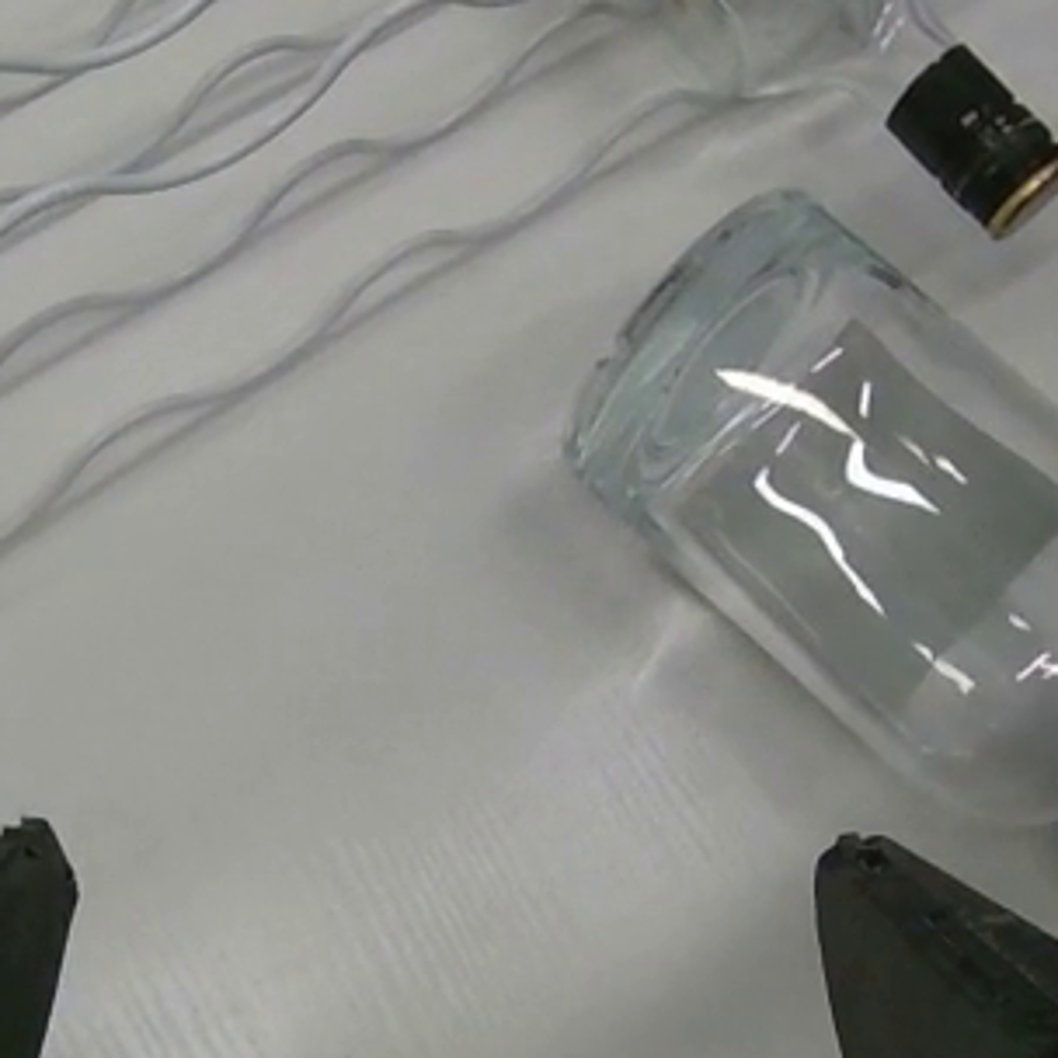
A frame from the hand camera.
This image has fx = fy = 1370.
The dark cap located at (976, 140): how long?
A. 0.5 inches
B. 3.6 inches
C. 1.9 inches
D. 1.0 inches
C
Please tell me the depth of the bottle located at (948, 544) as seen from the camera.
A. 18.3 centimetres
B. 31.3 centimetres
B
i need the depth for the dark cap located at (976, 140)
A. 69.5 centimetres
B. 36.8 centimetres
B
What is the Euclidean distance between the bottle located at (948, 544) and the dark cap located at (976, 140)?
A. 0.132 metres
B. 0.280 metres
A
